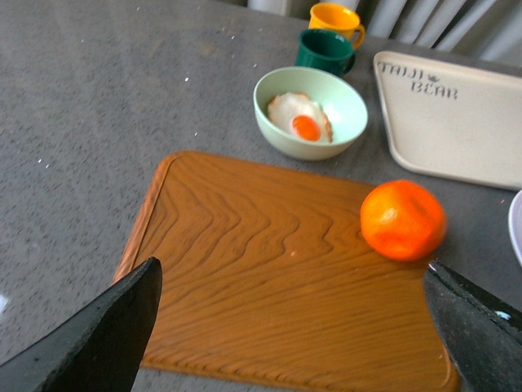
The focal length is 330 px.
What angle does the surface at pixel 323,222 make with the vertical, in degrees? 89
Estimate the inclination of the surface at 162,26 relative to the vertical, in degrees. 90
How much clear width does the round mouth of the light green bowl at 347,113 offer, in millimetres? 129
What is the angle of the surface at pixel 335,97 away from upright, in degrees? 21
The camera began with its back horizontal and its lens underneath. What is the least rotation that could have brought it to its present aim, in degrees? 37
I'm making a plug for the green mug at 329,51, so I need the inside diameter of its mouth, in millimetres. 68
